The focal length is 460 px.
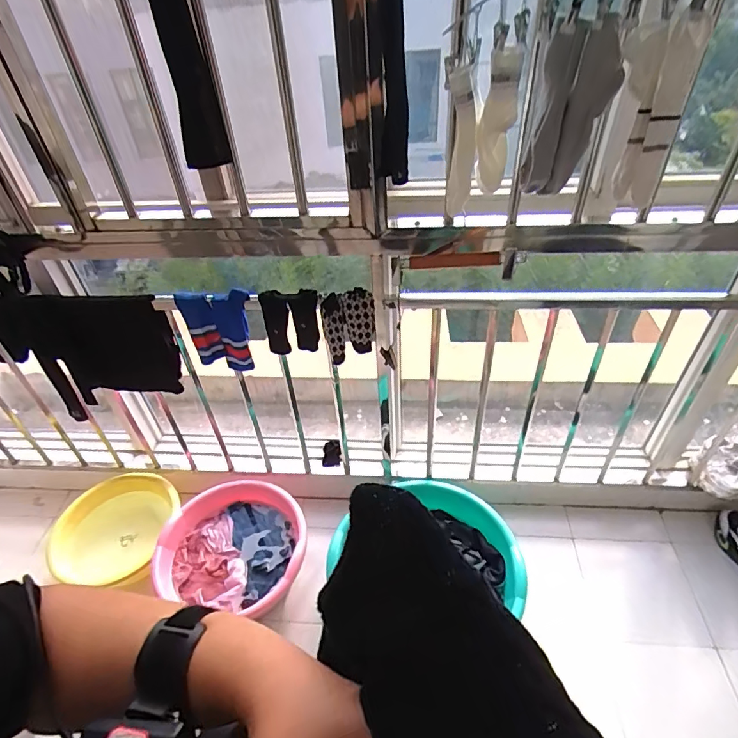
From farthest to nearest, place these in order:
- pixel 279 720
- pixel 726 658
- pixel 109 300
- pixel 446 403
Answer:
1. pixel 446 403
2. pixel 726 658
3. pixel 109 300
4. pixel 279 720

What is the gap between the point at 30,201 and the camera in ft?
3.36

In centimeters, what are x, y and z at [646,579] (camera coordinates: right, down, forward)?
(83.8, 63.5, 140.6)

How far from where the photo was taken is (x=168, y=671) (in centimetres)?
28.1

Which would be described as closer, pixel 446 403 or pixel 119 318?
pixel 119 318

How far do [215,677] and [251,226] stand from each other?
2.836ft

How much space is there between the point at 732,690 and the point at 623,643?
0.27m

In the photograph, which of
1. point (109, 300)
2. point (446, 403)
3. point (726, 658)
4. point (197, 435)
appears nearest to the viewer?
point (109, 300)

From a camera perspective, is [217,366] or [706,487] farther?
[217,366]

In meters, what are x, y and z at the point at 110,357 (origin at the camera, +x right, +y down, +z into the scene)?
(-0.674, -0.031, 1.211)

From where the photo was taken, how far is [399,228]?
0.96 metres

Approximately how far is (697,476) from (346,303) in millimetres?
1191

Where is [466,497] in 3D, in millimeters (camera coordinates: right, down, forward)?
(288, 378, 1370)

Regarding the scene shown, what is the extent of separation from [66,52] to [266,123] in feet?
1.14

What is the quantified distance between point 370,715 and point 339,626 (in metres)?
0.04

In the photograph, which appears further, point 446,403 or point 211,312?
point 446,403

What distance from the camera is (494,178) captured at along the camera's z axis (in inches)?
34.46

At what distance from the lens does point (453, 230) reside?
3.127 ft

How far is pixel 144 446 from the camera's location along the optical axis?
5.567 feet

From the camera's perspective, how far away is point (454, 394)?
188.6cm

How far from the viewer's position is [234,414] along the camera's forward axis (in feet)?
6.48

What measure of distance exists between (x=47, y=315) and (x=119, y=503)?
760 millimetres

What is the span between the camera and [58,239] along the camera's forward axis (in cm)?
102.2
